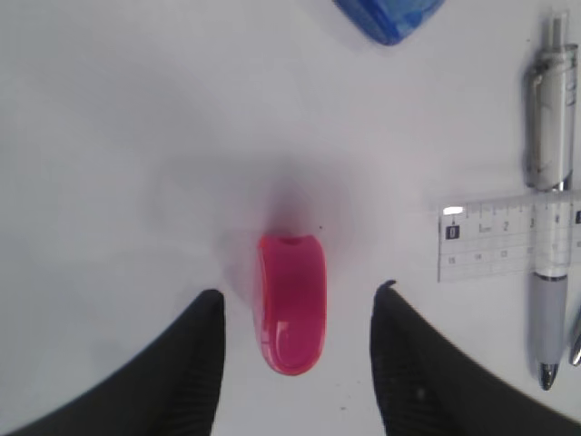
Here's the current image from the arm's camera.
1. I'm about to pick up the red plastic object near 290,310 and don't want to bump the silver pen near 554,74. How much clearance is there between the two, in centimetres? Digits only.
8.3
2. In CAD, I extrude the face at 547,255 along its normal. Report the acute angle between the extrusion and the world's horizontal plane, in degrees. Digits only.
70
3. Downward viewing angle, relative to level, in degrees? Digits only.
70
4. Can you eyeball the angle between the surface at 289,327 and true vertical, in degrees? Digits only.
78
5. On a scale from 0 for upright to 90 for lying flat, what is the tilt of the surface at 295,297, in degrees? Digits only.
56
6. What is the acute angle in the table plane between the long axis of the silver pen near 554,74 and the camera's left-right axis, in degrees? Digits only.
83
